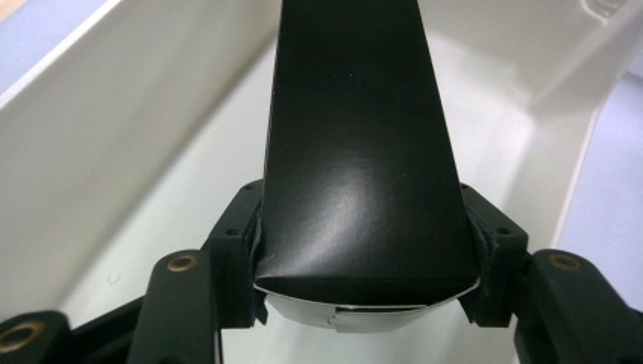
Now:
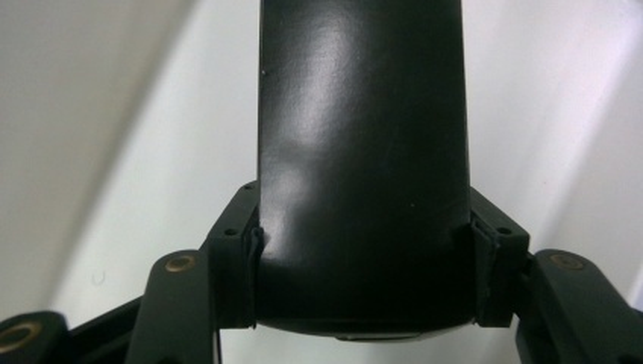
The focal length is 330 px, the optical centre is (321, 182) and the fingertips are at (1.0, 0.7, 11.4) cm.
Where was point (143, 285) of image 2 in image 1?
[145, 285]
